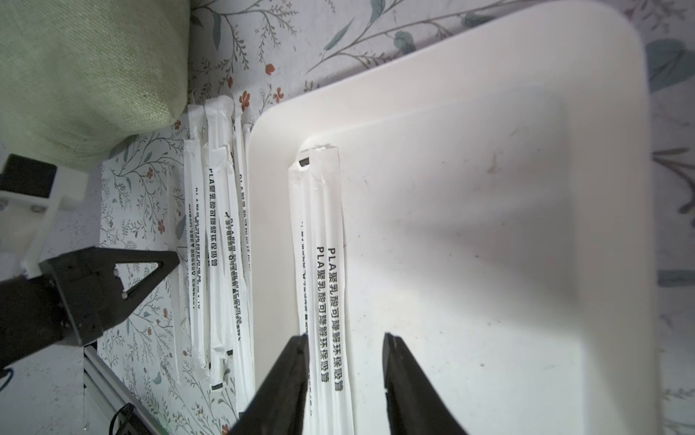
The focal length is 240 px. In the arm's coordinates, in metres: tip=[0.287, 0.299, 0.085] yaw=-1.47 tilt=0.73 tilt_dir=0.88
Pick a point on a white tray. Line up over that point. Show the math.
White tray: at (491, 136)
Spot straight below the gripper: (403, 303)
Error right in the image ~ 0.048 m
Error up in the image ~ 0.091 m
Image right, in the arm's axes = (cos(yaw), sin(yaw)) = (cos(-1.47), sin(-1.47)) = (0.101, -0.995)
Image up, in the arm's axes = (-sin(yaw), cos(yaw)) = (0.995, 0.101)
Move = error right * image right + error up * image up = 0.048 * (0.101, -0.995) + 0.091 * (0.995, 0.101) = (0.095, -0.039) m
Goal = tip + move = (0.287, 0.299) + (0.095, -0.039) = (0.382, 0.260) m
Length of the move = sqrt(0.095**2 + (-0.039)**2) = 0.103 m
Lined up already (within 0.02 m)? 0.103 >= 0.02, so no
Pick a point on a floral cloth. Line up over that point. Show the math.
Floral cloth: at (269, 49)
Spot straight below the gripper: (403, 303)
Error right in the image ~ -0.121 m
Error up in the image ~ 0.192 m
Image right, in the arm's axes = (cos(yaw), sin(yaw)) = (cos(-1.47), sin(-1.47)) = (0.101, -0.995)
Image up, in the arm's axes = (-sin(yaw), cos(yaw)) = (0.995, 0.101)
Move = error right * image right + error up * image up = -0.121 * (0.101, -0.995) + 0.192 * (0.995, 0.101) = (0.179, 0.140) m
Goal = tip + move = (0.287, 0.299) + (0.179, 0.140) = (0.466, 0.439) m
Length of the move = sqrt(0.179**2 + 0.140**2) = 0.227 m
Lined up already (within 0.02 m)? 0.227 >= 0.02, so no
